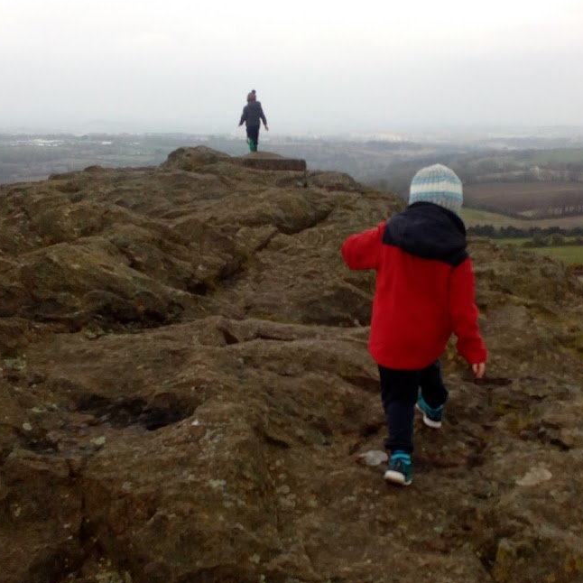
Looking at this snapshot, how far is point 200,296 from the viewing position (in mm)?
8643

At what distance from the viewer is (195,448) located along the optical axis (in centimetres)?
485

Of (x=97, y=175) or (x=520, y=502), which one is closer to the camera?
(x=520, y=502)

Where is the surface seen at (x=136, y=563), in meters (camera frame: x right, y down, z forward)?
(-0.99, 1.75, 4.15)

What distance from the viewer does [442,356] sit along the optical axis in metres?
7.78

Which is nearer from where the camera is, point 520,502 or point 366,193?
point 520,502

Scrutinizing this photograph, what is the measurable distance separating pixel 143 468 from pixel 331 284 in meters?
5.30

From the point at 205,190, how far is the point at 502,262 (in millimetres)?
6145

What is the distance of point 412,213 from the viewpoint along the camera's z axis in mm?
5510

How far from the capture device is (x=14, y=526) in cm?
444

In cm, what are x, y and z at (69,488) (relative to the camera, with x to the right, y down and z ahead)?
(-160, 142, 466)

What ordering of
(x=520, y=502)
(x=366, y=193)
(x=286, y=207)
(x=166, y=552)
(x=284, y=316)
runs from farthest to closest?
(x=366, y=193)
(x=286, y=207)
(x=284, y=316)
(x=520, y=502)
(x=166, y=552)

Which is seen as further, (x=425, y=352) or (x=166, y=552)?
(x=425, y=352)

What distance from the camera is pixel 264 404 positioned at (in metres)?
5.76

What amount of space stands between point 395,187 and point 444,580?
204 feet

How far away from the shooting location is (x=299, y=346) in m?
7.06

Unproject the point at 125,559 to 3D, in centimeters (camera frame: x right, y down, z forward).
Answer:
(-108, 175, 422)

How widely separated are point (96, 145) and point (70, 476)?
2886 inches

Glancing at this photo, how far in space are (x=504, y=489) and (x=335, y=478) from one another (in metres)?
1.38

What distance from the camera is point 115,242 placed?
900cm

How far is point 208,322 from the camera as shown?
24.5ft

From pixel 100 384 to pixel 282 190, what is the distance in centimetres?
763

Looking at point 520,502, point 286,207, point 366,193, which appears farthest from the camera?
point 366,193
